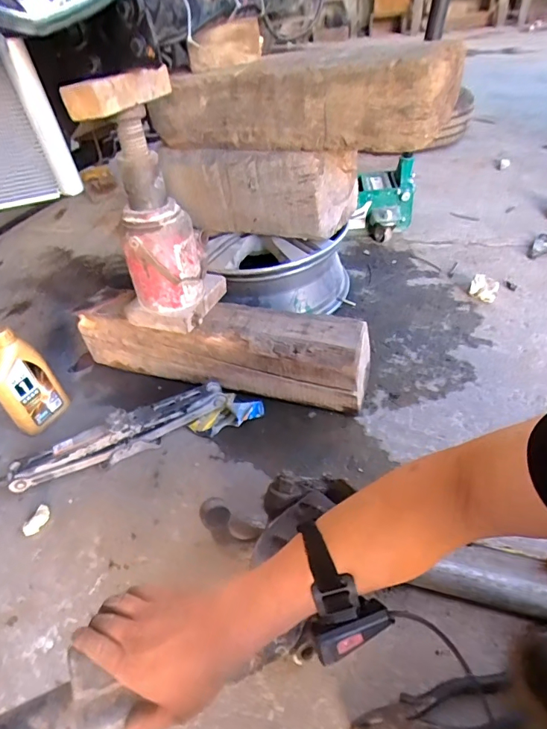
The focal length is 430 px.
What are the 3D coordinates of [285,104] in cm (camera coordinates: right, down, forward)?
(2.1, -46.4, 77.0)

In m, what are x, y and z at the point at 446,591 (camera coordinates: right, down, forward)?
(0.234, 0.306, 0.581)

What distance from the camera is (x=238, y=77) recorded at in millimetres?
800

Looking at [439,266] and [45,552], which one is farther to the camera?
[439,266]

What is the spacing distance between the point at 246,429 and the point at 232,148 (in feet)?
1.903

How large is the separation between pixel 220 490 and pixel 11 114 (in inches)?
25.26

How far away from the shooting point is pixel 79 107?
610 mm

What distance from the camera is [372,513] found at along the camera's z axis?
0.356 metres

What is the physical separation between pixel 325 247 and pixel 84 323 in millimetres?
562

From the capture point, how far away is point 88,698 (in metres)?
0.387

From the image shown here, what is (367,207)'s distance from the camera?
1.303 metres

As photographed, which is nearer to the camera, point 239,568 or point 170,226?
point 239,568

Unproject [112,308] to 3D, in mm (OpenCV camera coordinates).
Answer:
(-355, -123, 952)

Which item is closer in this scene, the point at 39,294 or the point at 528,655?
the point at 528,655

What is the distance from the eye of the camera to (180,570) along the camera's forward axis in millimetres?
656

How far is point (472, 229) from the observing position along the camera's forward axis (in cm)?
134.6

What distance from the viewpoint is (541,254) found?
1186 mm

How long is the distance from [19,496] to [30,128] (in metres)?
0.606

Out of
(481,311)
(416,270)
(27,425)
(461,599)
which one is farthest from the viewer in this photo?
(416,270)

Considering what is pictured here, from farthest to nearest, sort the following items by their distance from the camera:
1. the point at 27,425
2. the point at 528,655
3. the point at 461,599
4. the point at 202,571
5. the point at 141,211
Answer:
the point at 27,425 > the point at 141,211 > the point at 202,571 > the point at 461,599 > the point at 528,655

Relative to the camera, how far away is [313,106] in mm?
762

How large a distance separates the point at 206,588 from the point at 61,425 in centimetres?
49.6

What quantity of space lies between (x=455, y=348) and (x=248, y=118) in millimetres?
644
